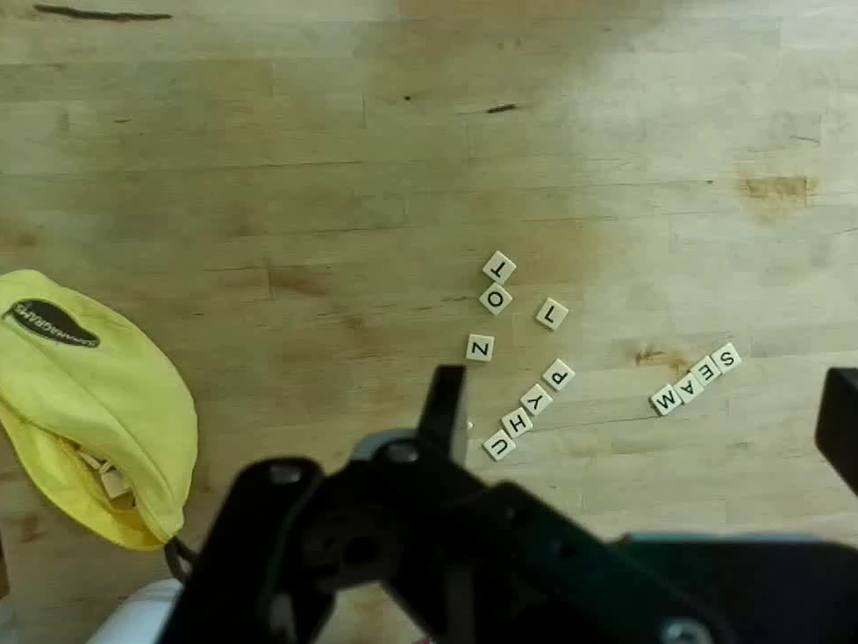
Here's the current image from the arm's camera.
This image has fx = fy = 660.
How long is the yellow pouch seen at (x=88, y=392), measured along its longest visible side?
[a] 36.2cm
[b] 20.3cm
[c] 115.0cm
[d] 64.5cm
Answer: [b]
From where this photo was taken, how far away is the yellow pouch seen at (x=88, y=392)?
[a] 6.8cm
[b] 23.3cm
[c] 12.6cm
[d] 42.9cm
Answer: [d]
